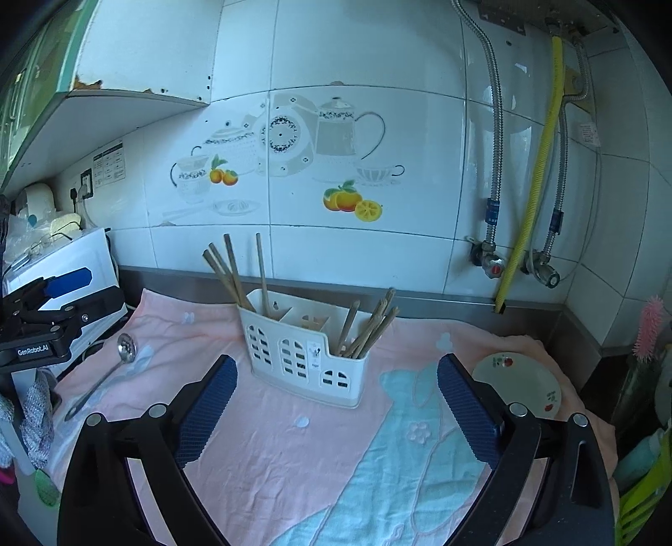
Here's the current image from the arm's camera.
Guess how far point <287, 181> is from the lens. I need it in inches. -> 16.3in
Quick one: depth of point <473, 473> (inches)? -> 9.6in
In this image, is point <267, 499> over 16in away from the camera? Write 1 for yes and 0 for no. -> 0
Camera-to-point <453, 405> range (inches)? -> 3.6in
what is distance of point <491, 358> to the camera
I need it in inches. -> 16.4in
